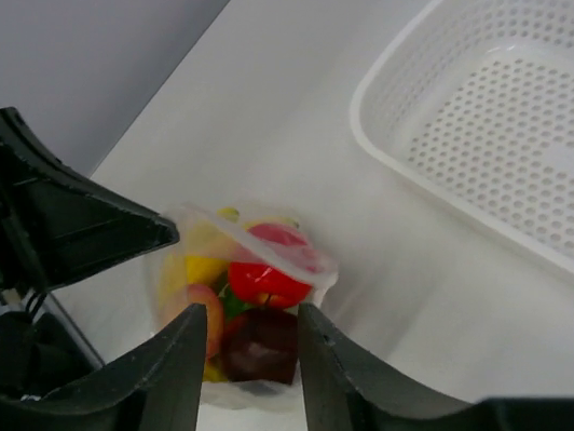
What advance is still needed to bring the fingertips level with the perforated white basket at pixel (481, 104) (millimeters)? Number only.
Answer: 318
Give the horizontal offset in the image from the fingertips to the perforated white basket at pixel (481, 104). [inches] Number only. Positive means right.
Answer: +9.2
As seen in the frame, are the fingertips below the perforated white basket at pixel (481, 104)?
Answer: yes
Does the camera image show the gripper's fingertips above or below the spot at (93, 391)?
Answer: above
